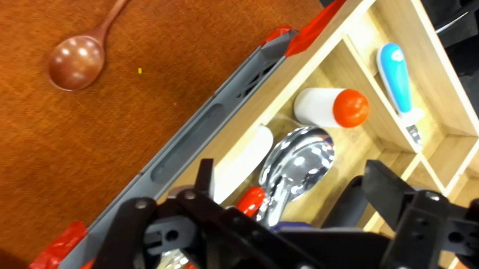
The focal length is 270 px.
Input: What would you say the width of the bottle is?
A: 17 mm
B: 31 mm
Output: B
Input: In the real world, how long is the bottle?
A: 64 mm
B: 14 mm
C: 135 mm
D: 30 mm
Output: A
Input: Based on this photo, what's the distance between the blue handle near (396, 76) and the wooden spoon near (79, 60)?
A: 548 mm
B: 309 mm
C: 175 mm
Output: B
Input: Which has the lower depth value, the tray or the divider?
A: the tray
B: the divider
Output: A
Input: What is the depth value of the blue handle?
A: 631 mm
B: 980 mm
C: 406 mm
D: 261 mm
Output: D
